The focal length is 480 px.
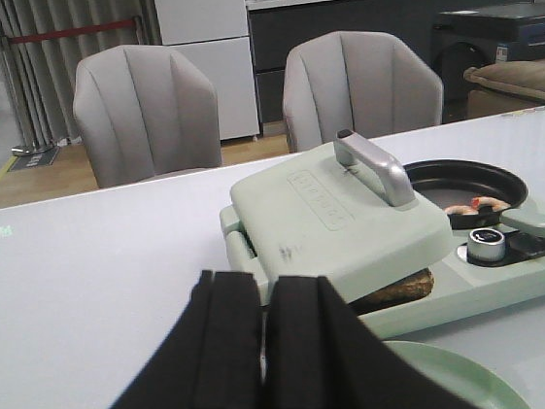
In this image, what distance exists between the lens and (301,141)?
1361 mm

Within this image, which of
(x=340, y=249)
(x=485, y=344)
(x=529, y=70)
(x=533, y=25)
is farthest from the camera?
(x=533, y=25)

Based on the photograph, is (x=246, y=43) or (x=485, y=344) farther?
(x=246, y=43)

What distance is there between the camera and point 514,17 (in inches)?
75.83

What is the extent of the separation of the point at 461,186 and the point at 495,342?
242 millimetres

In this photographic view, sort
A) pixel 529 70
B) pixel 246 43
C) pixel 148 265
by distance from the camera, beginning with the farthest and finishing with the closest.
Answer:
pixel 246 43 → pixel 529 70 → pixel 148 265

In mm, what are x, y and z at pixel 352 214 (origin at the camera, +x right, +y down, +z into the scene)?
(76, 9, 453)

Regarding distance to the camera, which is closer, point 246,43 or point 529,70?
point 529,70

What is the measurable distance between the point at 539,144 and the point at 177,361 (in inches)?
37.81

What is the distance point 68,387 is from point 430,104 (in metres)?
1.224

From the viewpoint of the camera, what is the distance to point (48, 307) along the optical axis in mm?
572

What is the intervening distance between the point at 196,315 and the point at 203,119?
1661 millimetres

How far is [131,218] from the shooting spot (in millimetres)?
774

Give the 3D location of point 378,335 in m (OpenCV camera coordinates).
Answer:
(0.094, 0.116, 0.425)

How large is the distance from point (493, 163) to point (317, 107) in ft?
2.226

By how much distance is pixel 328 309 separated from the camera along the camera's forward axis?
3.84 inches

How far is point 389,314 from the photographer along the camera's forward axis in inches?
16.45

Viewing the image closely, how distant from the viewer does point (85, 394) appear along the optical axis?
0.443m

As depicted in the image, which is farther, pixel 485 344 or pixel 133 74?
pixel 133 74

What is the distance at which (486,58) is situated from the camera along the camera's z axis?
6.712 ft

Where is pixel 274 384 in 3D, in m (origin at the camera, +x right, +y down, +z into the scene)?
(0.000, 0.030, 0.082)

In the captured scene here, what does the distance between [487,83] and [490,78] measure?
20 mm

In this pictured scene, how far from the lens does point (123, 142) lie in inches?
65.81
